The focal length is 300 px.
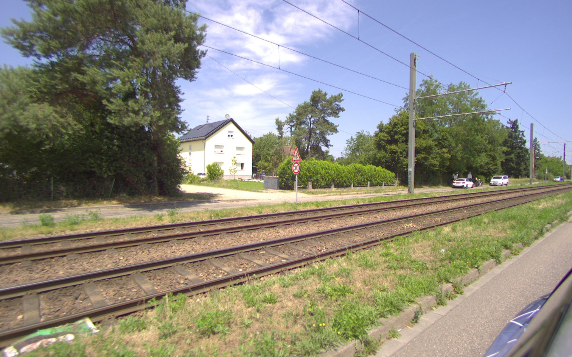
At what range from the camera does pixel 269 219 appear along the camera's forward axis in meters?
11.3

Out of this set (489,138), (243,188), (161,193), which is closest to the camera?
(161,193)

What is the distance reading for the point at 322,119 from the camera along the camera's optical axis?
170 feet

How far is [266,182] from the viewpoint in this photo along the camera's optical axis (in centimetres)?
3086

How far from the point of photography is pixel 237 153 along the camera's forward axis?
54.9 meters

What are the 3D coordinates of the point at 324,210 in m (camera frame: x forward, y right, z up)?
(13.87, 2.00, -1.58)

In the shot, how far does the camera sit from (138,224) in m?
9.50

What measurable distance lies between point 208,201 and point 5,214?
29.9ft

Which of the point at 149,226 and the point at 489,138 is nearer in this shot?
the point at 149,226

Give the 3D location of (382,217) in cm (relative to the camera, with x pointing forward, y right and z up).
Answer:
(1219, 412, -166)

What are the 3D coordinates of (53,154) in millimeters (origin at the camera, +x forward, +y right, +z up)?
(15320, -11825, 1028)

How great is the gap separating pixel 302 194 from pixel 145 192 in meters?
12.2

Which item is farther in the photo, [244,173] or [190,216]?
[244,173]

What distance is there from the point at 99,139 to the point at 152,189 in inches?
150

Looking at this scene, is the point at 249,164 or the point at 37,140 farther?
the point at 249,164

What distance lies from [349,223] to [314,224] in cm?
132

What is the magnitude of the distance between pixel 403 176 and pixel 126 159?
33290mm

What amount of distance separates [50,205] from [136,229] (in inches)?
338

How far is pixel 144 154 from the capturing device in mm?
16630

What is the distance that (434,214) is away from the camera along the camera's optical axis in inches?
516

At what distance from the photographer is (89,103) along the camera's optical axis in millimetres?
15075

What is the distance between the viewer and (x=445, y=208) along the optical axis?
50.9 ft

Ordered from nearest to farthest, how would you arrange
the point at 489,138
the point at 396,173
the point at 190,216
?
the point at 190,216
the point at 396,173
the point at 489,138
